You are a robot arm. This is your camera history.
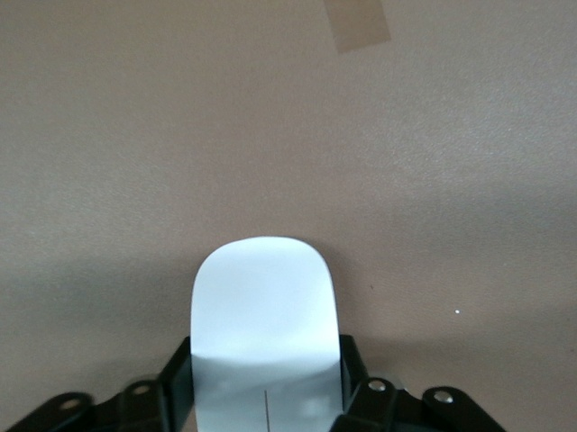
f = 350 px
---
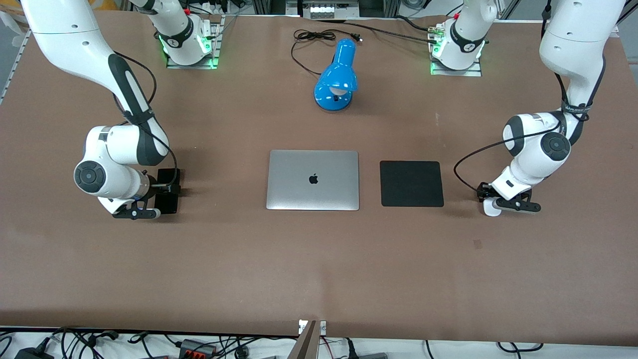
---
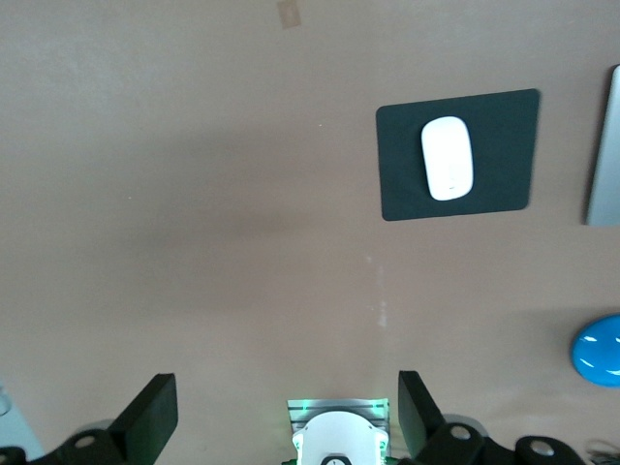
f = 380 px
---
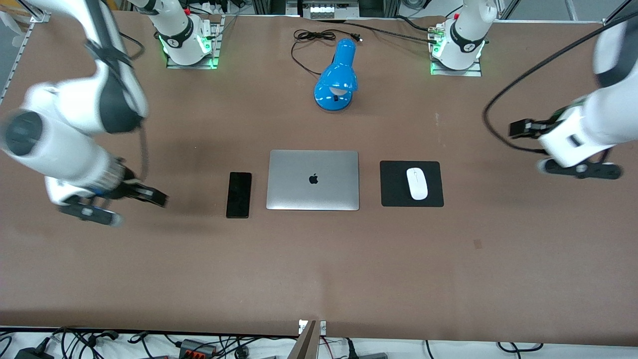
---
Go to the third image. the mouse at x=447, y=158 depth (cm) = 49.8
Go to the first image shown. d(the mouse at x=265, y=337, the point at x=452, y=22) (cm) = 14.8
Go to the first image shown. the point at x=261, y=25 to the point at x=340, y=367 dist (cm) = 14.3
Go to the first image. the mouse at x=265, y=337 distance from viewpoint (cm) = 13.5
